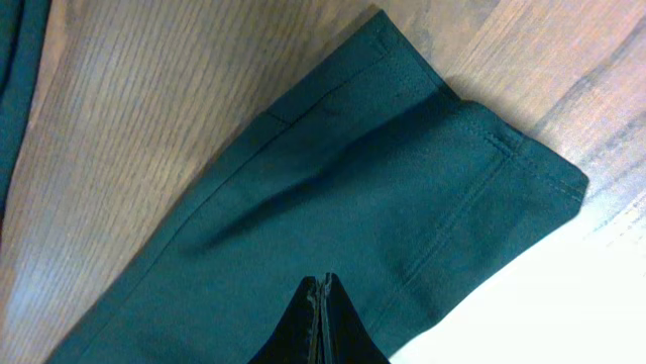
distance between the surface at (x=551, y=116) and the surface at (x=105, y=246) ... 24.9 cm.
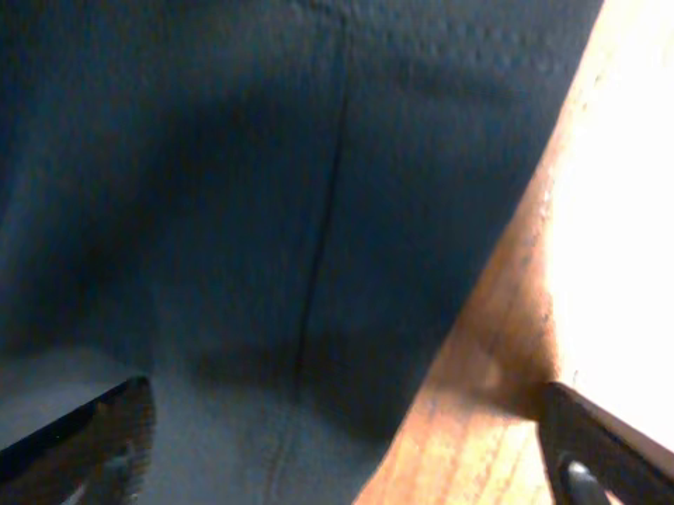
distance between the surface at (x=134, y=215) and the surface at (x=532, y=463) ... 10.1 cm.
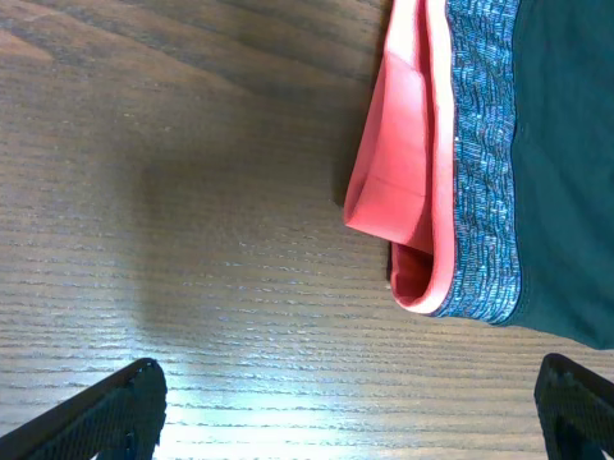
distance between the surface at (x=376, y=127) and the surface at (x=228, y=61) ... 7.1 cm.
